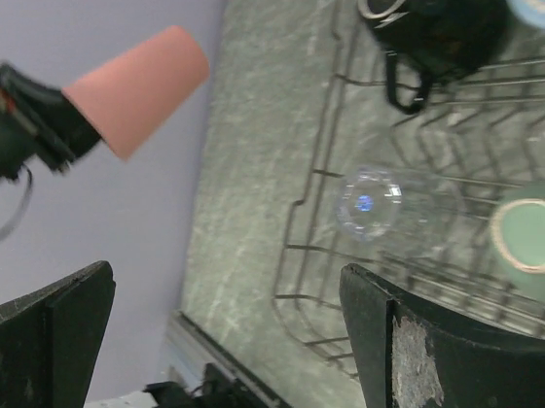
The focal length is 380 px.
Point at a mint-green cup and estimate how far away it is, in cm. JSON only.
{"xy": [518, 221], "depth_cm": 25.2}
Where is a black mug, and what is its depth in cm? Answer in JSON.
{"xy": [446, 35], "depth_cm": 30.1}
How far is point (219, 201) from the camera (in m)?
0.713
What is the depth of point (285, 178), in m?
0.563
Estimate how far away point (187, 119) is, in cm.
78.6
